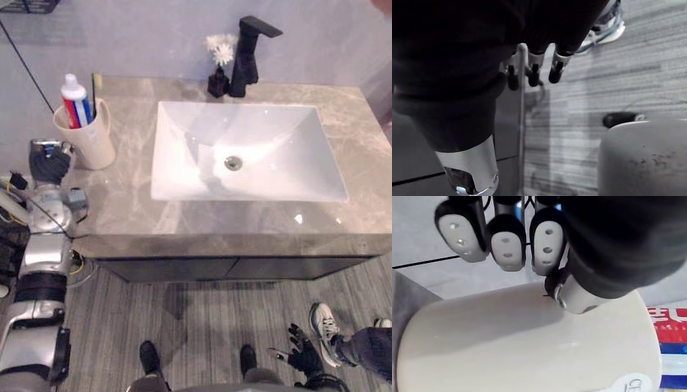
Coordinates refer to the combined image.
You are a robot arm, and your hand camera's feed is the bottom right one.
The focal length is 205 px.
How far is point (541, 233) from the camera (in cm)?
9.3
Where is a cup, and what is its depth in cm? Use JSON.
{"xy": [522, 362], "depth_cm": 11.4}
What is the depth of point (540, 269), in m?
0.113
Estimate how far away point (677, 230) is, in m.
0.063
